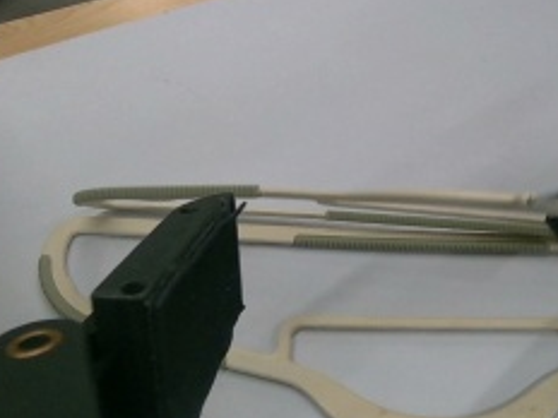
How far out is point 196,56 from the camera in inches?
17.20

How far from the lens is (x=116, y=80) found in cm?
41.5

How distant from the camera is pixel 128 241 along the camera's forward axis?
30.9cm

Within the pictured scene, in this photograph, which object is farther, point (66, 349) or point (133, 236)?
point (133, 236)

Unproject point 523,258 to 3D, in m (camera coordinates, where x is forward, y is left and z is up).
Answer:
(0.289, -0.143, -0.029)

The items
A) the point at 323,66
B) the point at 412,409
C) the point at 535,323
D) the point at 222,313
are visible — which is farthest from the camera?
the point at 323,66

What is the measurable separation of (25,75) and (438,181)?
316mm

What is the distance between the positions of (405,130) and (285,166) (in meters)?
0.094

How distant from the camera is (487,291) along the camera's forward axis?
0.276 m

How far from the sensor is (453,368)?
0.813ft

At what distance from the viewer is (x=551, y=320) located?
260 mm

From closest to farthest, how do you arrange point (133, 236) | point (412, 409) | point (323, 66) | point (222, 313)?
point (222, 313) < point (412, 409) < point (133, 236) < point (323, 66)

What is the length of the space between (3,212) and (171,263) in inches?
11.18

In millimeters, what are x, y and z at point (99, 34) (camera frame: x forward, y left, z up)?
(459, 147, 146)

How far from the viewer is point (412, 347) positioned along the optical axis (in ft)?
0.843

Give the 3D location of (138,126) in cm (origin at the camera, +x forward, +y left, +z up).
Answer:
(37.8, 9.5, 5.8)

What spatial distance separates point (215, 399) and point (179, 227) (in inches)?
6.90

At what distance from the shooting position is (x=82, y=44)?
450 millimetres

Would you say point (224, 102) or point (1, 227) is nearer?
point (1, 227)

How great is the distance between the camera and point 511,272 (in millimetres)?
283

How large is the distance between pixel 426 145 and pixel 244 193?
0.133m

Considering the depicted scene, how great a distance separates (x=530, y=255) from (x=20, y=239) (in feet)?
0.951
